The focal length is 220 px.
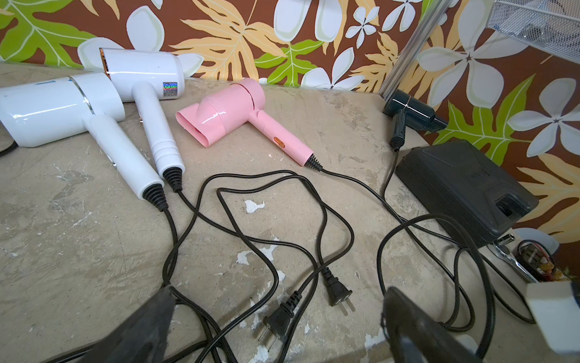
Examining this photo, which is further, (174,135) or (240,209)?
(174,135)

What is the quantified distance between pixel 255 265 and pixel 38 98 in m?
0.315

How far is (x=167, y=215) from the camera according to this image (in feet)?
0.852

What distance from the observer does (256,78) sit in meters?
0.585

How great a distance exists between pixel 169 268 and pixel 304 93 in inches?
20.05

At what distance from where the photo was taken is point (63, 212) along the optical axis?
236 millimetres

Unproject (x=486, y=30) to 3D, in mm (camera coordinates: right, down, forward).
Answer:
(481, -347, 555)

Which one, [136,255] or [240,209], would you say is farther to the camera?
[240,209]

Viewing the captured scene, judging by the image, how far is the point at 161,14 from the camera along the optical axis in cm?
40.9

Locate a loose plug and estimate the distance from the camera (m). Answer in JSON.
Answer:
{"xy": [282, 319], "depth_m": 0.229}

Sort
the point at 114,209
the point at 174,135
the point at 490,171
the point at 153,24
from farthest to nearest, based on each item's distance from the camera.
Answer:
the point at 490,171, the point at 153,24, the point at 174,135, the point at 114,209

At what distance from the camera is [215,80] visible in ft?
1.756

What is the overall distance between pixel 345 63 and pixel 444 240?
0.512 meters

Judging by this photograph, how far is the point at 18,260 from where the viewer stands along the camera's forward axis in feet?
0.655

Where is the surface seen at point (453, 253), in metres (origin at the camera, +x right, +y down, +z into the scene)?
(0.279, 0.114, 0.393)

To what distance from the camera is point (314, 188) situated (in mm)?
375

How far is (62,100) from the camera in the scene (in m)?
0.256

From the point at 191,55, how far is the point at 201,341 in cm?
51.0
